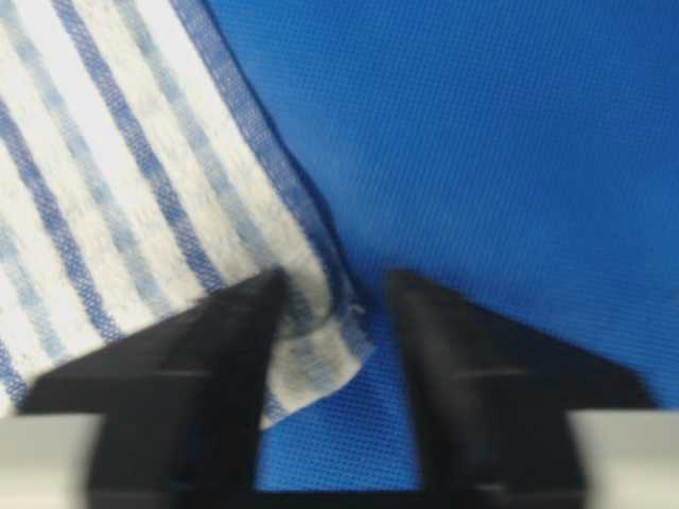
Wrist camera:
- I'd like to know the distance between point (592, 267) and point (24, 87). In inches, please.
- 5.2 inches
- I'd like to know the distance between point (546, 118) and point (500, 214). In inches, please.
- 1.0 inches
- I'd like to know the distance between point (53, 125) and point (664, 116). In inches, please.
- 5.4 inches
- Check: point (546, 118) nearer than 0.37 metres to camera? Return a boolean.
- true
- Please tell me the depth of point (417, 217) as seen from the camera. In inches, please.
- 6.1 inches
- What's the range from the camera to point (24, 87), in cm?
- 15.1 centimetres
